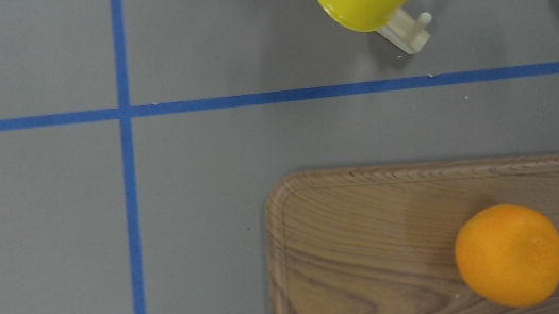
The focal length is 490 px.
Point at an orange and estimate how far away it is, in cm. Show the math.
Location: (510, 250)
Edges: (488, 298), (532, 210)
Size in pixels = sqrt((532 - 488)^2 + (298 - 210)^2) = 98 px
Real size ≈ 7.2 cm
Distance from the camera = focal length * real size / size in pixels = 490 * 7.2 / 98 = 36.0 cm
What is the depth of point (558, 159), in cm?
41.4
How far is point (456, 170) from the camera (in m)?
0.411
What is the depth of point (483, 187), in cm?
40.9
